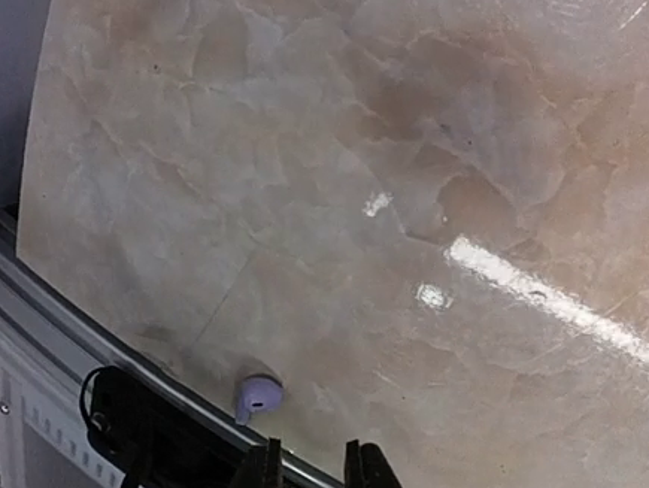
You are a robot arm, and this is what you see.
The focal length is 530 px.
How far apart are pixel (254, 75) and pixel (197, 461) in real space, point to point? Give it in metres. approx. 0.176m
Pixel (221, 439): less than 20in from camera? yes
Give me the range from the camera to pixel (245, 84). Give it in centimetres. approx. 16.4cm
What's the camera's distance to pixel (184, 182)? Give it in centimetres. approx. 18.7cm
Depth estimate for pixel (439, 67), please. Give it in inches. approx. 5.6in
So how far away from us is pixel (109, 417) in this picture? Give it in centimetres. approx. 24.7cm
